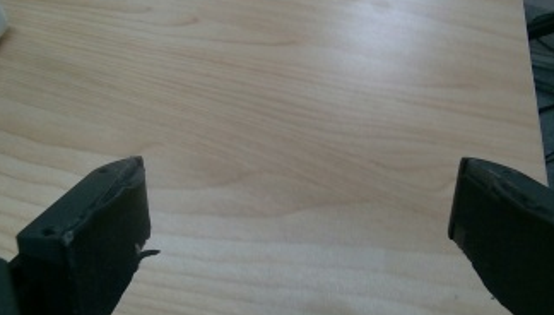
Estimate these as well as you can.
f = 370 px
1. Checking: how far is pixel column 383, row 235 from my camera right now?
around 17.0 centimetres
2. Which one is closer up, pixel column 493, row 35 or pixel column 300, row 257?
pixel column 300, row 257
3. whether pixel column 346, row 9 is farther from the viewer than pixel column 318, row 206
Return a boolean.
true
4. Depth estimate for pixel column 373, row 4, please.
around 25.9 centimetres
